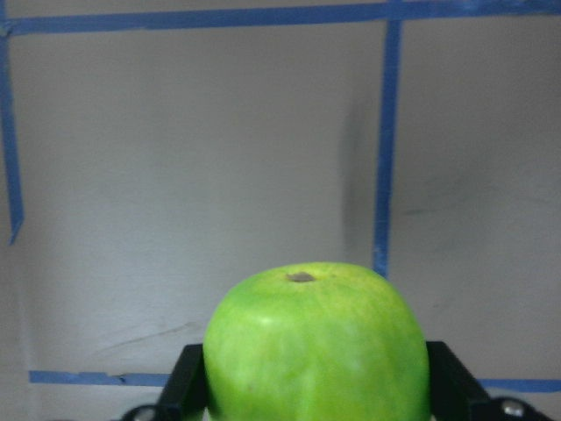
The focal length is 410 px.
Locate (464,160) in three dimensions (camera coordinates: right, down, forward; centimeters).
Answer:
(11.2, -3.1, 25.2)

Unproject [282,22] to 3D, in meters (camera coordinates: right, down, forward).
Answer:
(0.000, -0.113, 0.244)

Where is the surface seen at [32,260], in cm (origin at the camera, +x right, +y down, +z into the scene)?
(-17.2, 3.4, 28.0)

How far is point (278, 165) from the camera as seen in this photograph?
259 mm

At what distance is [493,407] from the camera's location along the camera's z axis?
10.6 cm

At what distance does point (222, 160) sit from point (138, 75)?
0.073m

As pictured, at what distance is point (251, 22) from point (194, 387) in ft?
0.672

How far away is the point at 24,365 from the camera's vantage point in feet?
0.967

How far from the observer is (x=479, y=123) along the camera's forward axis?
0.247 meters

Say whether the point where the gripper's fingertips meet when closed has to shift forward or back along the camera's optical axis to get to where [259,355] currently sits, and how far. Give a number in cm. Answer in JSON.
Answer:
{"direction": "back", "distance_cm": 3.5}

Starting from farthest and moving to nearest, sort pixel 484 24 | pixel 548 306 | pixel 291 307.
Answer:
1. pixel 548 306
2. pixel 484 24
3. pixel 291 307

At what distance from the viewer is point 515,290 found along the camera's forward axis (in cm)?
26.4

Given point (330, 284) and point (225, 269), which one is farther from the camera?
point (225, 269)

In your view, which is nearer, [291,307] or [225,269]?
[291,307]

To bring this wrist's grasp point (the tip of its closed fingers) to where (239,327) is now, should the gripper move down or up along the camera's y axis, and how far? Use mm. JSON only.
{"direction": "up", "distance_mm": 19}

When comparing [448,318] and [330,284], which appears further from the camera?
[448,318]

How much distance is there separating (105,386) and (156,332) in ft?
0.193

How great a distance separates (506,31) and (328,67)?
0.105 meters

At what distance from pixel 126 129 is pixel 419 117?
183 millimetres

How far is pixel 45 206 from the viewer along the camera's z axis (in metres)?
0.273

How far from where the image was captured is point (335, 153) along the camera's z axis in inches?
10.06

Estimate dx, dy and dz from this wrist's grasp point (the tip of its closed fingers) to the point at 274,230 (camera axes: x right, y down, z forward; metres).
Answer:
(-0.017, -0.045, 0.106)

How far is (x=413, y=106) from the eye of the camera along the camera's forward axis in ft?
0.813

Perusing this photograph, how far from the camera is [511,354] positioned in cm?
27.2

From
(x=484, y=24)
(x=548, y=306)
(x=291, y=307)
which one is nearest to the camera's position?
(x=291, y=307)

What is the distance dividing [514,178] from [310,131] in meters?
0.129

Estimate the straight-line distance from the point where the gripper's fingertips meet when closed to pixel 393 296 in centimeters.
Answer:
5.1
